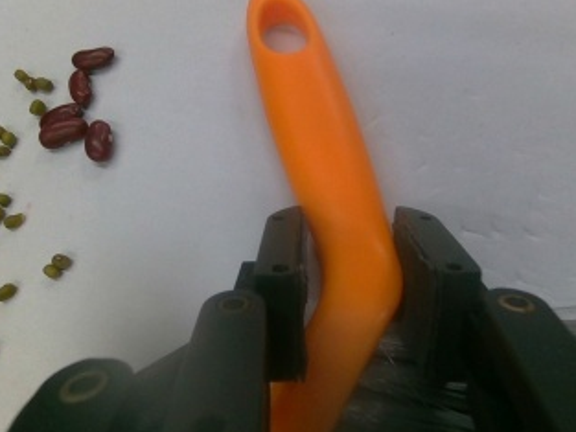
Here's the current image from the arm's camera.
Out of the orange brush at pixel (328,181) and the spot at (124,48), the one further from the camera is the spot at (124,48).
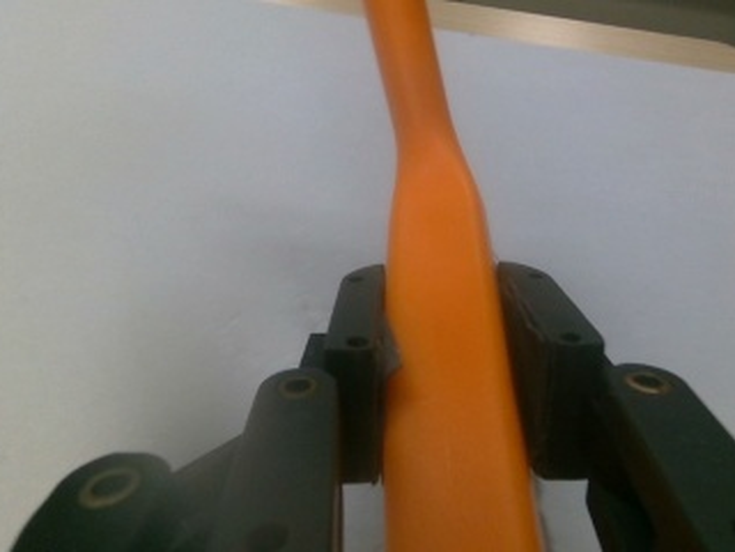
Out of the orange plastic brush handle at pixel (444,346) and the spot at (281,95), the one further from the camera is the spot at (281,95).
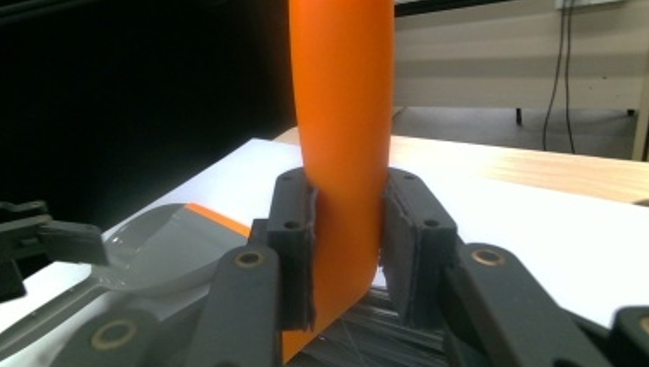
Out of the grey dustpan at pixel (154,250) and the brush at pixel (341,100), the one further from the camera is the grey dustpan.
